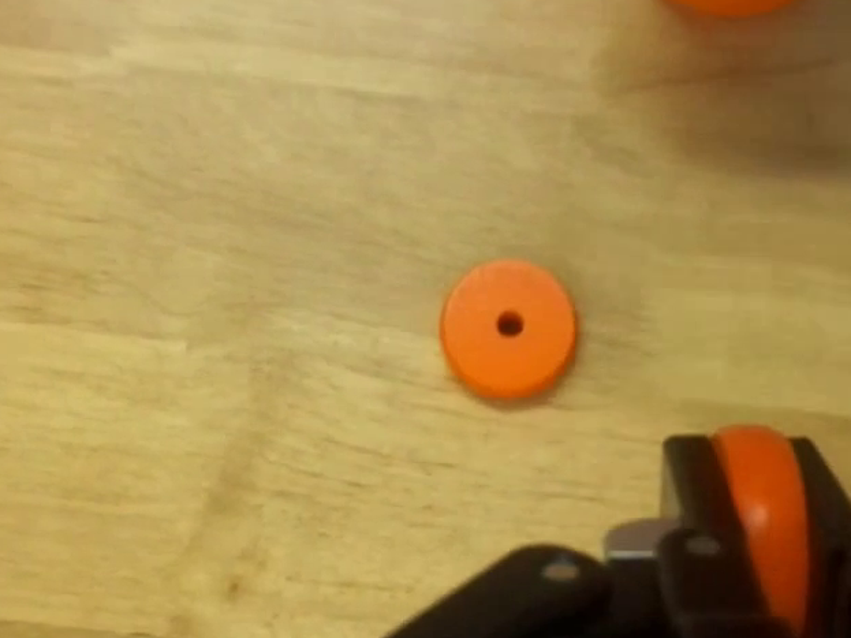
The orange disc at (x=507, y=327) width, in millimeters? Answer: Around 36 mm, I'd say.
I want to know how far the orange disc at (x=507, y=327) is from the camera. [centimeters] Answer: Around 26.6 cm.
